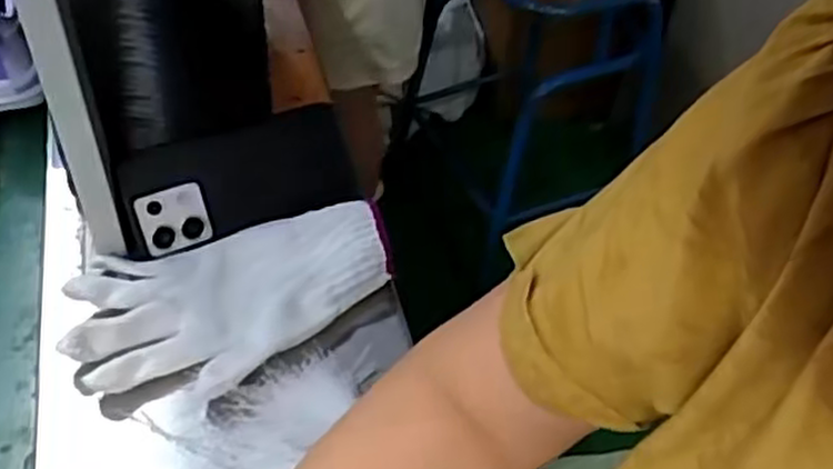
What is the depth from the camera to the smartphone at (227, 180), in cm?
60.9
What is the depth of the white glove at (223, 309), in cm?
55.6
